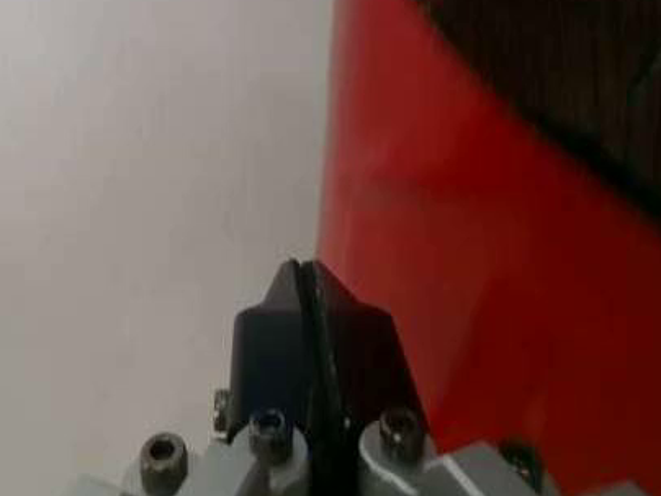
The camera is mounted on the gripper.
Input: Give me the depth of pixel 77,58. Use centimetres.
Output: It's about 34.2cm away.
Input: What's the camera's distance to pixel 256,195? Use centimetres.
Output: Maybe 43.4cm.
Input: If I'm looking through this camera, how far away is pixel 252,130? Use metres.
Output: The depth is 0.425m.
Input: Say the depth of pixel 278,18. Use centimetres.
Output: It's about 42.8cm away.
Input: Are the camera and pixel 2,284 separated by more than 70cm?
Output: no
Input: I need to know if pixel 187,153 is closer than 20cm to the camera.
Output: no
